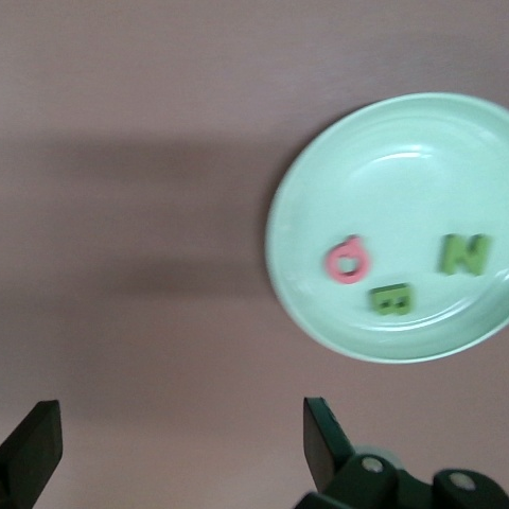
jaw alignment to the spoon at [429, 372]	Not in frame
can see the plate	True
